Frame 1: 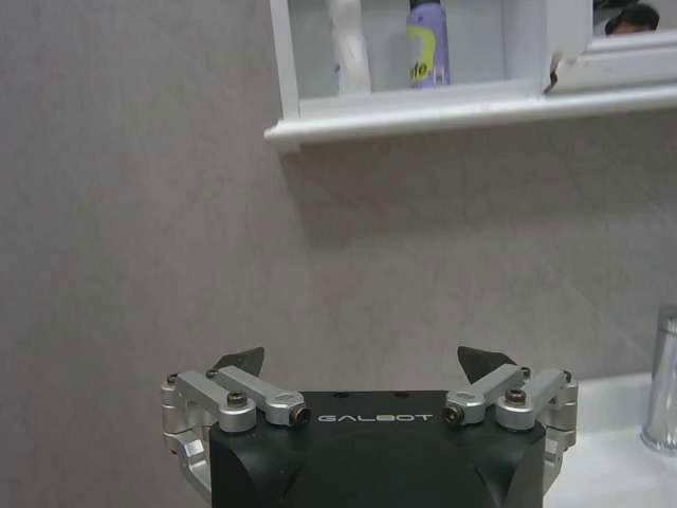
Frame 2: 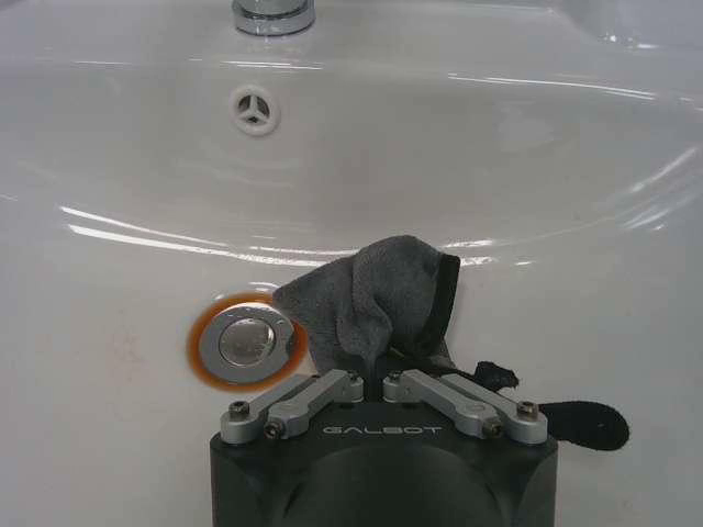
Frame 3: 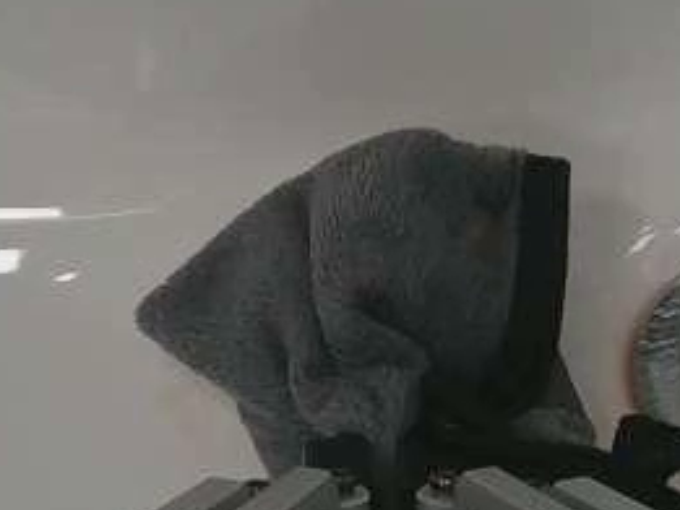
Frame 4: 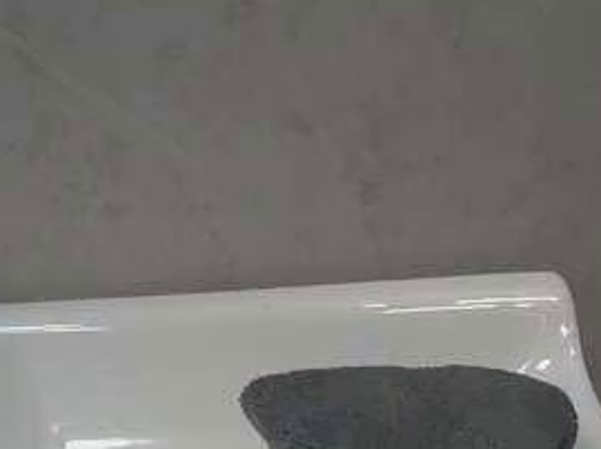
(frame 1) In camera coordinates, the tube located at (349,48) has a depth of 0.45 m.
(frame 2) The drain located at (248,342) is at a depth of 0.27 m.
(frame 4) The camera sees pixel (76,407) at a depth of 0.33 m.
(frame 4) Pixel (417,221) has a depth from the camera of 0.34 m.
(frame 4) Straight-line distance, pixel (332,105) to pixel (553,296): 0.11 m.
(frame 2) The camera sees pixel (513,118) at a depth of 0.23 m.
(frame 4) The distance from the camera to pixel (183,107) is 0.32 m.
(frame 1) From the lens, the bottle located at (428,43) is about 0.45 m away.
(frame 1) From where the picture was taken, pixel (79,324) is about 0.55 m away.
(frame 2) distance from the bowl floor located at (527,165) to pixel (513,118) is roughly 0.03 m
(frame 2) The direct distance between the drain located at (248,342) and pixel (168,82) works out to 0.16 m.
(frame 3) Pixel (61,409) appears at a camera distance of 0.27 m.
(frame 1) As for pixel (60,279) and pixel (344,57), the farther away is pixel (60,279).
